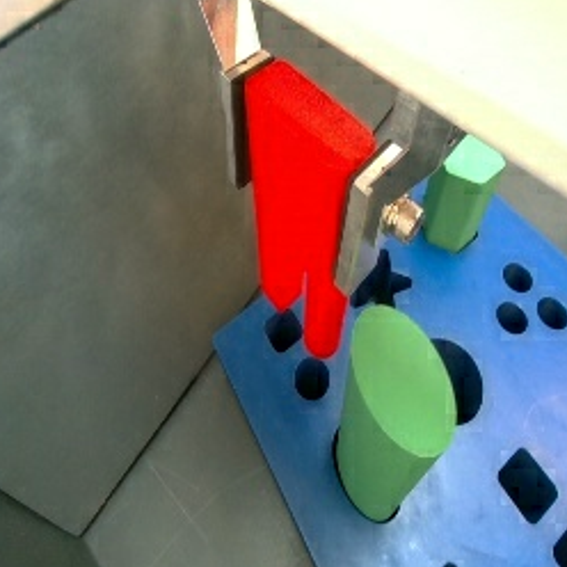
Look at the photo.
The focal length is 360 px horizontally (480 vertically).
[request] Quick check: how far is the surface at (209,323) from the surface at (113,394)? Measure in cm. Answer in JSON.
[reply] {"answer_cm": 8.0}
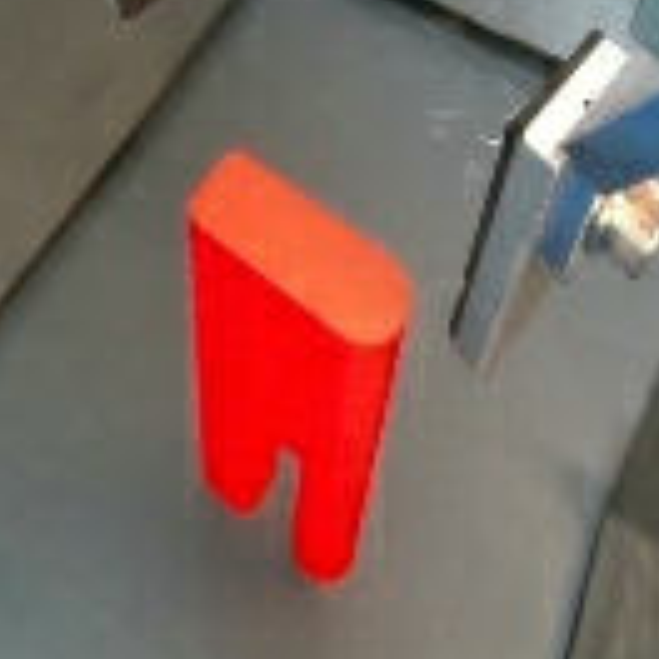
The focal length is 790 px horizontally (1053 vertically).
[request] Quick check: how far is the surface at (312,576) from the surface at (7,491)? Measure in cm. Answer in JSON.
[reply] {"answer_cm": 10.1}
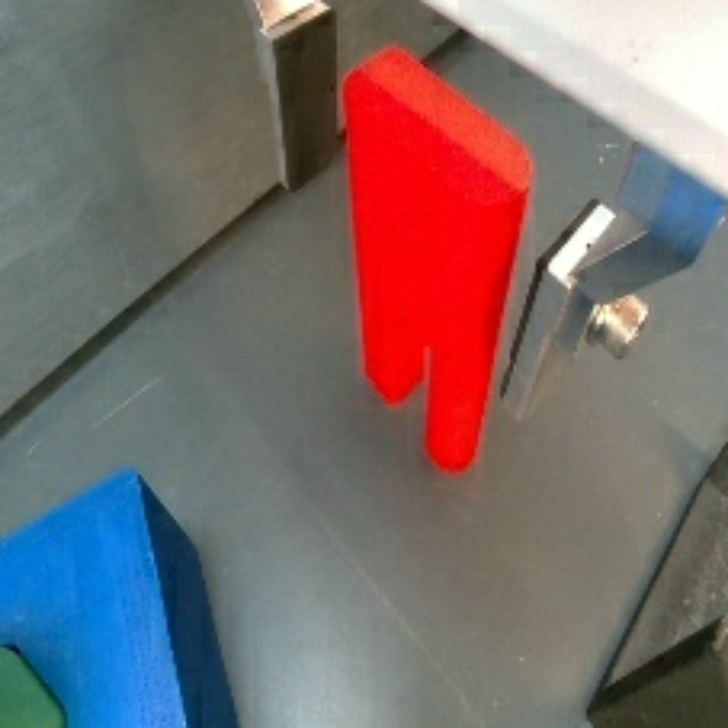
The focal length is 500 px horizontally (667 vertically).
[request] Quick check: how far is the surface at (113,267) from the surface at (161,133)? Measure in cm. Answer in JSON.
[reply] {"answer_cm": 5.0}
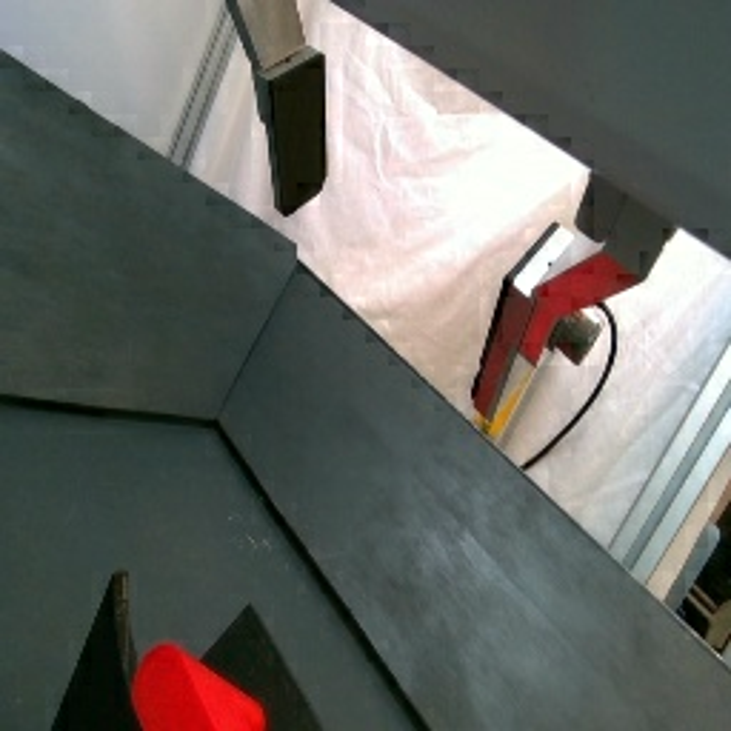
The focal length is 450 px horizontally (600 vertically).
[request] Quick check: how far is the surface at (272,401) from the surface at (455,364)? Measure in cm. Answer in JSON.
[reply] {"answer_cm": 24.1}
